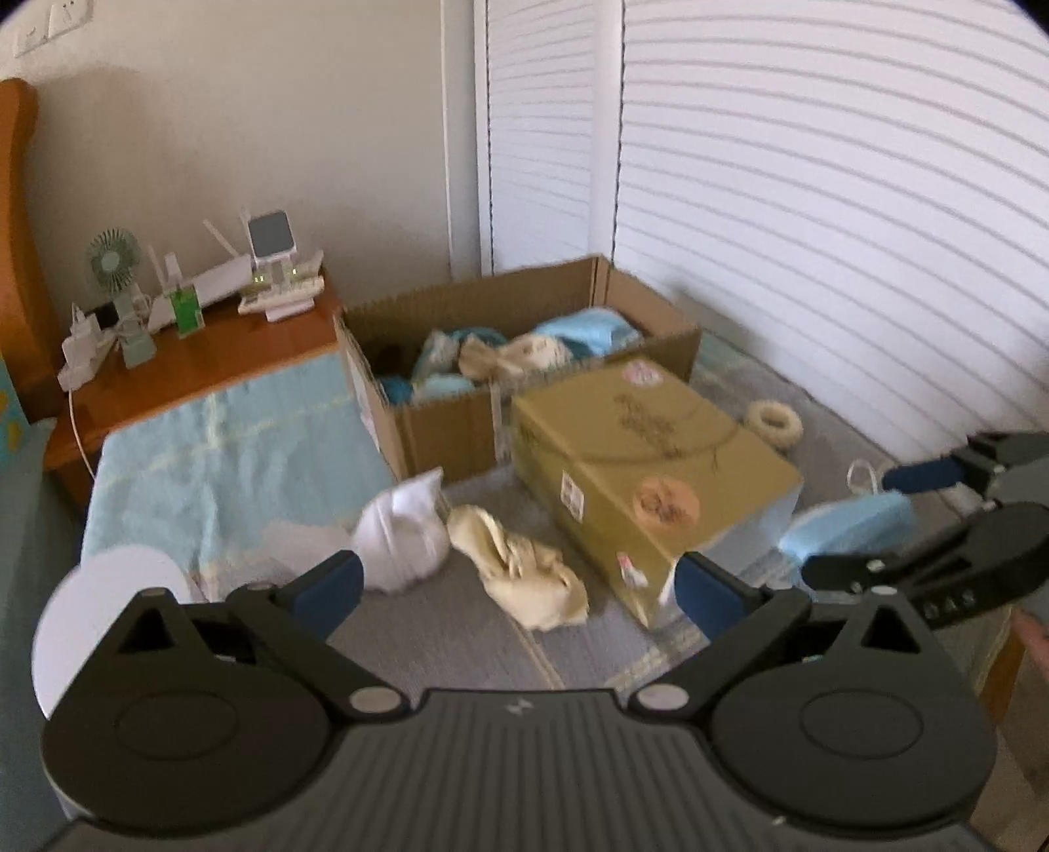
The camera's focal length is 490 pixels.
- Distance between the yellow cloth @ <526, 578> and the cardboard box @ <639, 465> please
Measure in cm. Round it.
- The cardboard box @ <639, 465> lies at a distance from the yellow cloth @ <526, 578> of about 7cm.
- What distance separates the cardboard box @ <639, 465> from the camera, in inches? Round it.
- The cardboard box @ <639, 465> is at a depth of 8in.
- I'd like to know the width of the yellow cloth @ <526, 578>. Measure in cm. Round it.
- The physical width of the yellow cloth @ <526, 578> comes out to 3cm.
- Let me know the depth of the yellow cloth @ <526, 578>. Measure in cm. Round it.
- Seen from the camera, the yellow cloth @ <526, 578> lies at a depth of 21cm.
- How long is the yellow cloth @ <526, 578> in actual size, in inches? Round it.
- The length of the yellow cloth @ <526, 578> is about 3in.
